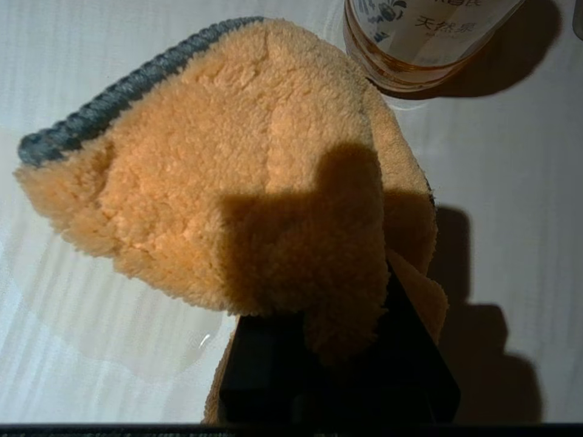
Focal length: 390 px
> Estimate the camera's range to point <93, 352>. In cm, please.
I'd say 20.5 centimeters.
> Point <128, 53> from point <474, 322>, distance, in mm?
roughly 231 millimeters
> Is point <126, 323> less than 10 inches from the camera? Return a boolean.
true
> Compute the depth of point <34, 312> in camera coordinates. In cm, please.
Looks like 20.8 centimeters.
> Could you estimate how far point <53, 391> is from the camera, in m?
Point <53, 391> sits about 0.206 meters away.
